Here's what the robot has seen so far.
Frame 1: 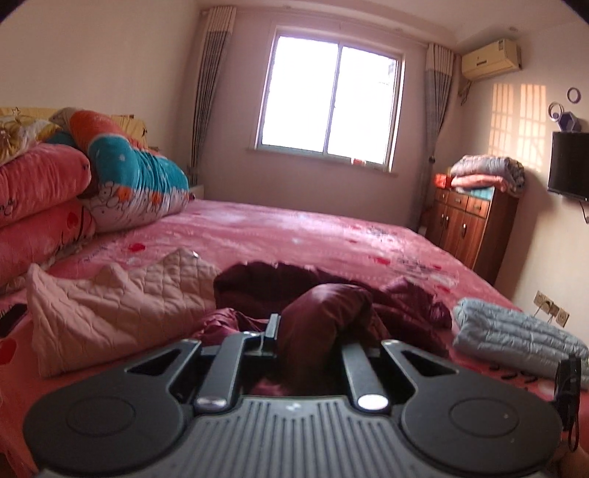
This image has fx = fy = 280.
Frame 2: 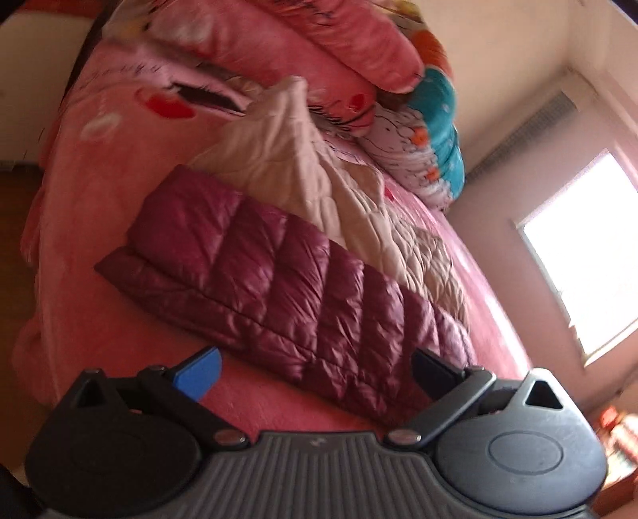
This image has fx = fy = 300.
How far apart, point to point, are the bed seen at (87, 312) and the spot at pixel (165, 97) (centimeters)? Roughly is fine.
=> 29 centimeters
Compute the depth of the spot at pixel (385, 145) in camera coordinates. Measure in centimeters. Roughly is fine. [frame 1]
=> 244 centimeters
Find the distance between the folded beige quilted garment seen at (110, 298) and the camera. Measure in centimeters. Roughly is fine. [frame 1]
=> 41 centimeters
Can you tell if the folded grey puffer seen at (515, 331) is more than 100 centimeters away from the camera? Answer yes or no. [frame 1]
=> no
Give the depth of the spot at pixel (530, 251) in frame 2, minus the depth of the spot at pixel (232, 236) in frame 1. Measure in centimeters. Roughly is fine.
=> 89 centimeters
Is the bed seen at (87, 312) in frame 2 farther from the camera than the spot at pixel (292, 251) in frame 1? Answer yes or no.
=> no
